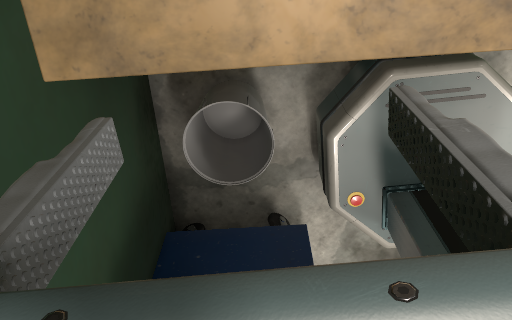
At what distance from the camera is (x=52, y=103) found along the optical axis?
724mm

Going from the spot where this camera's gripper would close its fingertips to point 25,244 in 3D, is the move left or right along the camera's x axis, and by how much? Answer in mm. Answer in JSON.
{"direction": "left", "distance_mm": 65}

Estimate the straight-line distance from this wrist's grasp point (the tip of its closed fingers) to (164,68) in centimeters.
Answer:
29.5

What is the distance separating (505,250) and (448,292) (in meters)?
0.016

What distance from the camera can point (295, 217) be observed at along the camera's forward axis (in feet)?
5.105

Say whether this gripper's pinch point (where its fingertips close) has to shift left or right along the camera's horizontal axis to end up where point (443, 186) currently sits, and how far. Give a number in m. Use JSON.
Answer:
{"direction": "right", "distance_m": 0.064}

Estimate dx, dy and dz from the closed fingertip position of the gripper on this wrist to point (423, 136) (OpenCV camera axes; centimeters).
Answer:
(6.3, 0.8, -5.1)

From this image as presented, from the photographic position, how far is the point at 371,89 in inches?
43.04

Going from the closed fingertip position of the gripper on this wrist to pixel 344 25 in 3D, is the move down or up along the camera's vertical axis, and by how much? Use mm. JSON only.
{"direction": "up", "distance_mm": 124}

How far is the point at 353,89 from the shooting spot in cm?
117.7

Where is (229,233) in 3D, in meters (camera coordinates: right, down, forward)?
(-0.085, 0.236, 1.399)

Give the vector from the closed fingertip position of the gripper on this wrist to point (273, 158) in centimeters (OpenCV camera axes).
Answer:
(6.1, 1.1, 124.6)

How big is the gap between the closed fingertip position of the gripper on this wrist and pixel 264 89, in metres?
1.160

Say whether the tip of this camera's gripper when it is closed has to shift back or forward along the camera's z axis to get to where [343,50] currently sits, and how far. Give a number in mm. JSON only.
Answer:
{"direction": "forward", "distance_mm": 257}

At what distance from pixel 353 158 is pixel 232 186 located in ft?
1.602

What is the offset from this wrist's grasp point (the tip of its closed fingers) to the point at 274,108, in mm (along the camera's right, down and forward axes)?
(61, -146, 1169)

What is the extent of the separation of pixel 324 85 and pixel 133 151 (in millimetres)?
606

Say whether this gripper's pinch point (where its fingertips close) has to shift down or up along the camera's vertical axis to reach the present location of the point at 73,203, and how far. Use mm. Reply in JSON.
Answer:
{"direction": "down", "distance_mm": 32}

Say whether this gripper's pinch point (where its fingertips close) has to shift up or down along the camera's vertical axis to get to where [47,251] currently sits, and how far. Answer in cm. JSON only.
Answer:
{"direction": "down", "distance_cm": 4.5}

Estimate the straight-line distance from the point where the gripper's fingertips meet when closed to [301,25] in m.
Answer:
0.280
